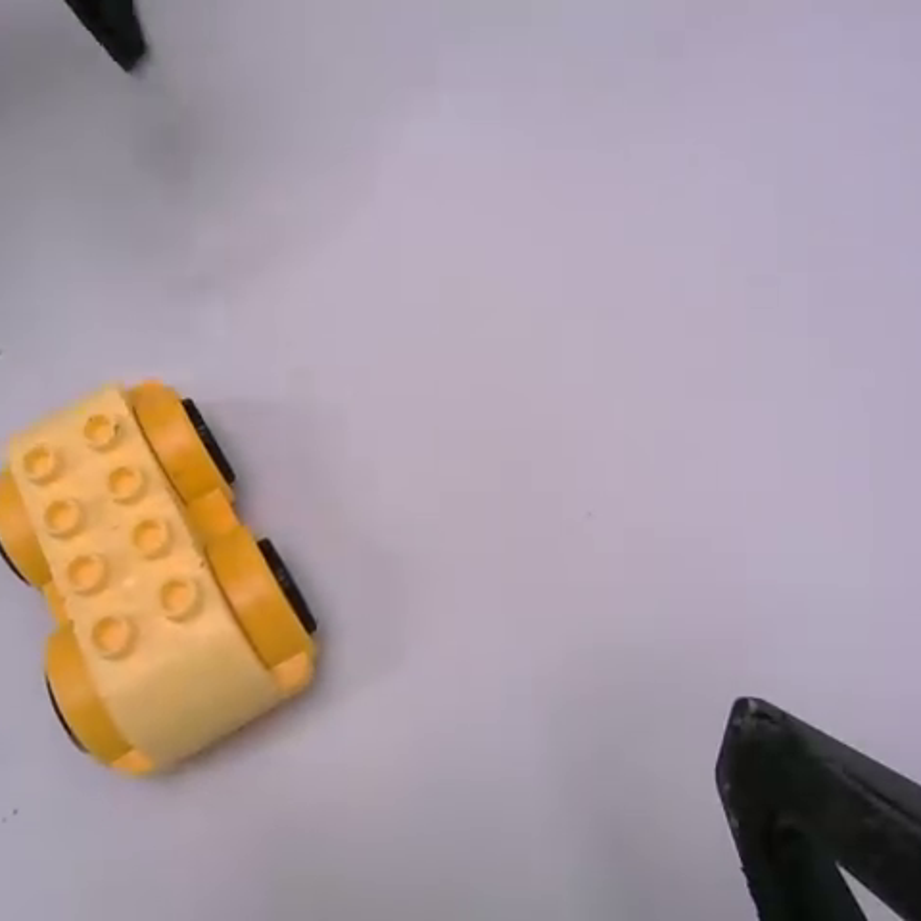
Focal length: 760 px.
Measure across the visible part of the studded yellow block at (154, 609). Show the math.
Physical span ≈ 8.8 cm
Endpoints: (48, 419), (224, 735)
Span in the image = √((224 − 48)² + (735 − 419)²) = 362 px
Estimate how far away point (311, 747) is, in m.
0.186
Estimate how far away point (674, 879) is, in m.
0.165
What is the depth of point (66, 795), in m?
0.188
